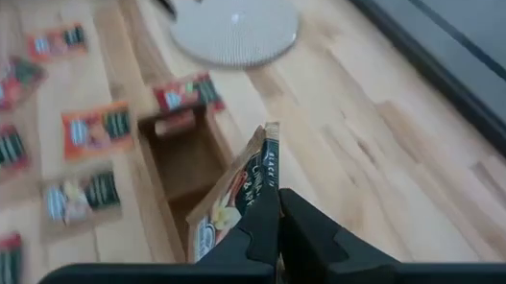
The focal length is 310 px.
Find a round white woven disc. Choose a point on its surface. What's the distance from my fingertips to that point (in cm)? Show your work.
Where the fingertips would meet: at (279, 198), depth ≈ 10.9 cm
Round white woven disc: at (234, 29), depth ≈ 46.0 cm
Ahead = object depth - fingertip depth = 46.0 - 10.9 = 35.1 cm
Right of the fingertips ≈ -3.1 cm
Down from the fingertips ≈ -19.0 cm
Straight-line distance = sqrt(ahead^2 + right^2 + down^2) = sqrt(35.1^2 + (-3.1)^2 + (-19.0)^2) = 40.0 cm
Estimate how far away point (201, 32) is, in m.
0.455
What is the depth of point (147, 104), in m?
0.388
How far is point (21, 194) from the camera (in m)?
0.319
